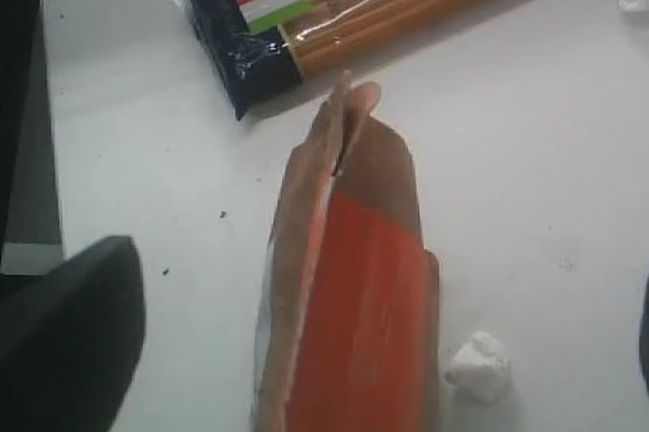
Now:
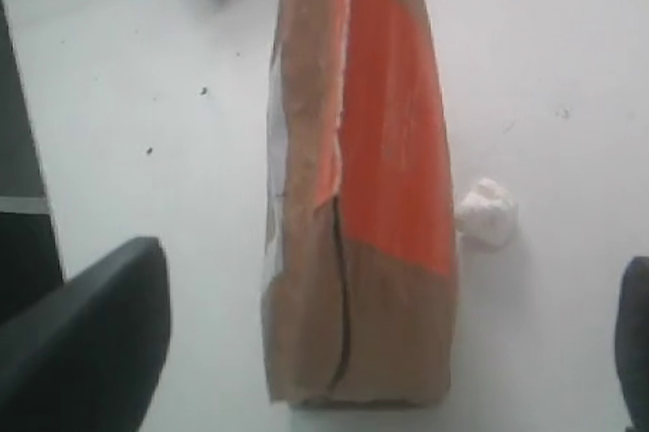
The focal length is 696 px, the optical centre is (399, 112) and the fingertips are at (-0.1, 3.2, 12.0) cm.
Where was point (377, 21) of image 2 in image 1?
[359, 242]
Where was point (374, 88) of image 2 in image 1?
[349, 310]
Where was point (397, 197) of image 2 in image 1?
[362, 416]
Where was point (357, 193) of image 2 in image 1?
[317, 425]
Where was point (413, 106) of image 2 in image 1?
[389, 315]
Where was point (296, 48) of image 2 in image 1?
[288, 246]
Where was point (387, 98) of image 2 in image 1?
[360, 316]
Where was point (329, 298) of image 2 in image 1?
out of view
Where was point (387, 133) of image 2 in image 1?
[357, 352]
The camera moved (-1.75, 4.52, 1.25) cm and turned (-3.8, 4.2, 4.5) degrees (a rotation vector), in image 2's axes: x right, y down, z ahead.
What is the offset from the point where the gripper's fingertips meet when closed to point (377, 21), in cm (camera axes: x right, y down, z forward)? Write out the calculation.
Same point in image 1: (359, 242)
Lens distortion: small
Without the rotation = (359, 242) rotated by (3.8, -4.2, -4.5) degrees = (317, 200)
Parallax in y = 200 - 21 = 179 px
Pixels from centre = 200 - 112 = 88 px
Depth = (focal length * move down - pixels from centre * move ahead) / parallax = (696 * 4.52 - 88 * 1.25) / 179 = (3145.92 - 110) / 179 = 3035.92 / 179 = 17.0 cm
Right of the camera = (x - centre x) * depth / focal length = (377 - 399) * 17.0 / 696 = -0.5 cm
Down from the camera = (y - centre y) * depth / focal length = (21 - 112) * 17.0 / 696 = -2.2 cm
Offset = (right, down, depth) - fingertips = (-0.5, -2.2, 17.0) - (-0.1, 3.2, 12.0) = (-0.4, -5.4, 5.0) cm
Would the fingertips close on that exact spot? no
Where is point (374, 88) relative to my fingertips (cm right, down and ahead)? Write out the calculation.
Same point in image 1: (349, 310)
Lens distortion: small
Without the rotation = (349, 310) rotated by (3.8, -4.2, -4.5) degrees = (312, 267)
Parallax in y = 267 - 88 = 179 px
Pixels from centre = 267 - 112 = 155 px
Depth = (focal length * move down - pixels from centre * move ahead) / parallax = (696 * 4.52 - 155 * 1.25) / 179 = (3145.92 - 193.75) / 179 = 2952.17 / 179 = 16.5 cm
Right of the camera = (x - centre x) * depth / focal length = (374 - 399) * 16.5 / 696 = -0.6 cm
Down from the camera = (y - centre y) * depth / focal length = (88 - 112) * 16.5 / 696 = -0.6 cm
Offset = (right, down, depth) - fingertips = (-0.6, -0.6, 16.5) - (-0.1, 3.2, 12.0) = (-0.5, -3.8, 4.5) cm
Would the fingertips close on that exact spot? no
